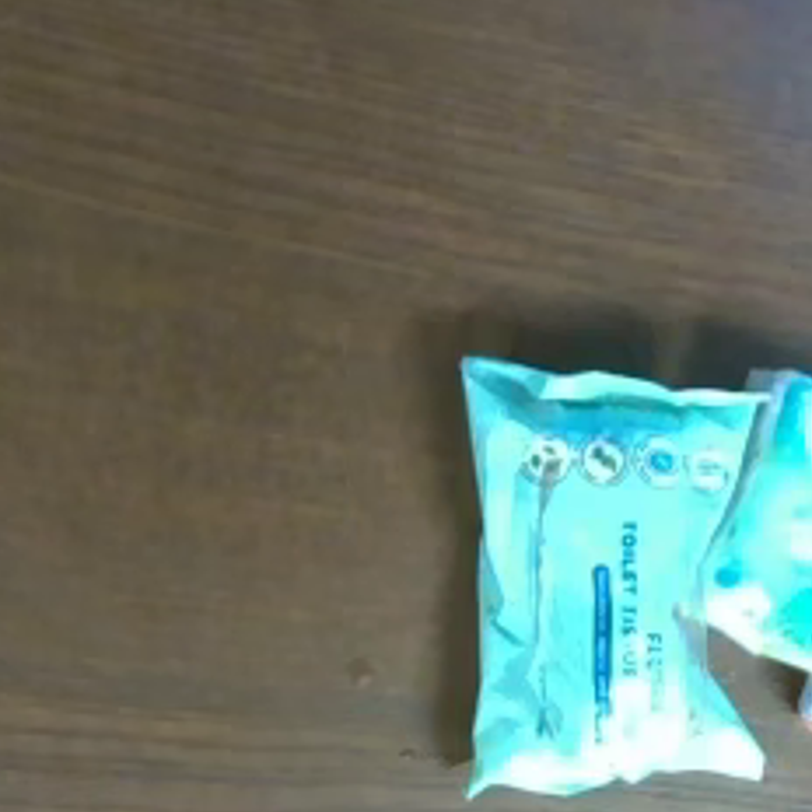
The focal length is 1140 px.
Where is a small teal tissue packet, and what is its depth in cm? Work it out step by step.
Location: (610, 449)
Opposite edges: (612, 377), (619, 779)
Apparent size = sqrt((619 - 612)**2 + (779 - 377)**2) = 402 px
Actual size ~ 11.1 cm
Depth = focal length * actual size / apparent size = 1140 * 11.1 / 402 = 31.5 cm
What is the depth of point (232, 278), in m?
0.323
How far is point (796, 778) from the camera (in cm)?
34.7
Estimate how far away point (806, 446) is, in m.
0.310
